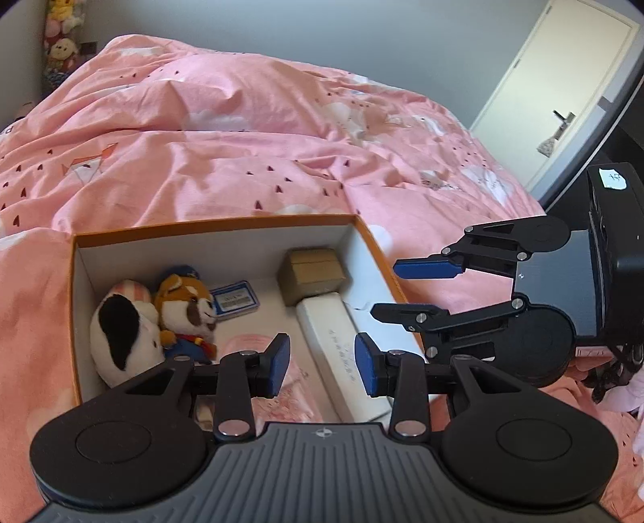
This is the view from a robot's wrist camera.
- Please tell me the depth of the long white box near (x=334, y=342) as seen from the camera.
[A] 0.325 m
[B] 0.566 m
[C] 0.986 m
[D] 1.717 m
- [A]
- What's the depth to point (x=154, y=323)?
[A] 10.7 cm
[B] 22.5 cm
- [B]
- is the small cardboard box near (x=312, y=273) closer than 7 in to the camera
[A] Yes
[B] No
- [B]
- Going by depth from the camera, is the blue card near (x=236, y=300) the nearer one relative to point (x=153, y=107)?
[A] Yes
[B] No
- [A]
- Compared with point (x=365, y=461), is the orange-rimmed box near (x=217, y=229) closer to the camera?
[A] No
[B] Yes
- [A]
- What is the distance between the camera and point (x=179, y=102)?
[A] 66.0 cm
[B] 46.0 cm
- [B]
